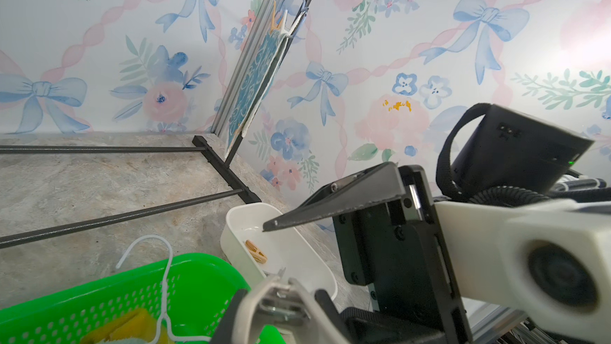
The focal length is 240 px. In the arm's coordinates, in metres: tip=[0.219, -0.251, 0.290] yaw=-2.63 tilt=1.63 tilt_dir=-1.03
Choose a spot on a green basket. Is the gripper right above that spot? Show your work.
Green basket: pixel (43, 326)
Where the gripper would land: (286, 297)
Offset right in the picture ≈ -0.129 m
Offset up in the picture ≈ 0.064 m, ignoring height (the point only appears below the landing spot because of the viewpoint)
Picture right, in the arm's axes = (cos(yaw), sin(yaw)) = (cos(-2.63), sin(-2.63)) = (-0.872, -0.490)
Picture up, in the arm's axes = (-sin(yaw), cos(yaw)) = (0.490, -0.872)
Move = offset right · picture right + offset up · picture up = -0.129 · (-0.872, -0.490) + 0.064 · (0.490, -0.872) = (0.144, 0.007) m
New position = tip + move = (0.219, -0.251) + (0.144, 0.007) = (0.363, -0.244) m
Length of the move = √(0.144² + 0.007²) = 0.144 m
Lined up (within 0.02 m)? 0.144 ≥ 0.02, so no
